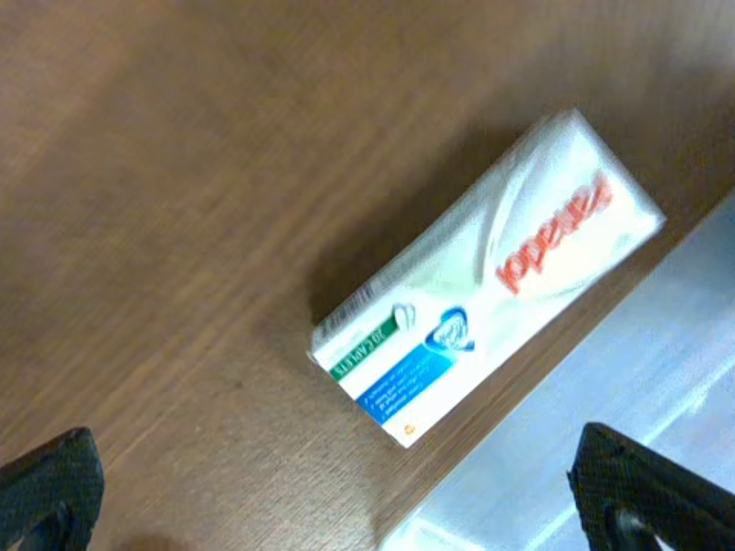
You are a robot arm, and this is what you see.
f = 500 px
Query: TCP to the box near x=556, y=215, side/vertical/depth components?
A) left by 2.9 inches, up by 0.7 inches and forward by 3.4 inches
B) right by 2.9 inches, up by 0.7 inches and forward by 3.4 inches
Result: B) right by 2.9 inches, up by 0.7 inches and forward by 3.4 inches
